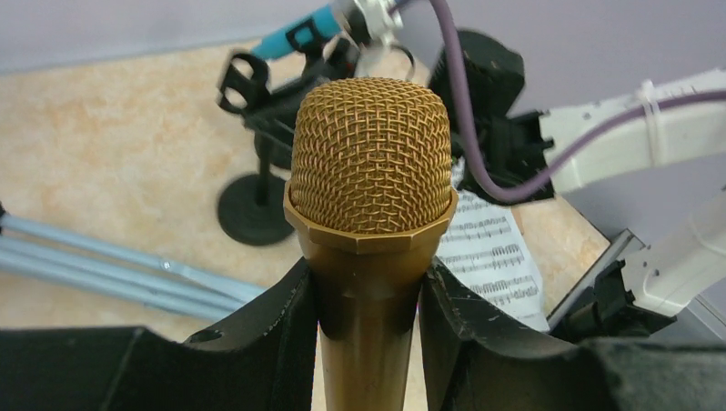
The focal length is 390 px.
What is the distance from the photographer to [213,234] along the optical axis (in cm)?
49.8

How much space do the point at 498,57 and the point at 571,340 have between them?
42.8cm

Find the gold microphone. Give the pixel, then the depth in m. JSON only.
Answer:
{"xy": [370, 155], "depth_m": 0.095}

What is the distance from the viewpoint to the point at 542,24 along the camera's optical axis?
729mm

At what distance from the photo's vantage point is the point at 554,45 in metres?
0.729

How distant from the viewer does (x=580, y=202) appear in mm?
812

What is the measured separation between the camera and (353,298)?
11.3cm

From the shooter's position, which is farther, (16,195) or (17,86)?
(17,86)

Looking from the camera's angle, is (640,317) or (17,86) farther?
(17,86)

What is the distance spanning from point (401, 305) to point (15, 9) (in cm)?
68.6

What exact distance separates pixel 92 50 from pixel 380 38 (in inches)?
22.16

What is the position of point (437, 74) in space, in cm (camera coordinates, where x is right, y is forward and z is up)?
(5.8, 30.9, 10.4)

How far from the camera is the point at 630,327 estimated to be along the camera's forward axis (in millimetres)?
458

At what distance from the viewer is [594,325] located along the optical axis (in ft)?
1.638

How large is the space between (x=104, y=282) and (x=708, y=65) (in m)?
0.836

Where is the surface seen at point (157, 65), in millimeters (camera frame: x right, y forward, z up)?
(-332, 640, 226)

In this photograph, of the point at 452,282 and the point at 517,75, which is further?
the point at 517,75

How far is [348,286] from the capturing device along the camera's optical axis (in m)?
0.110
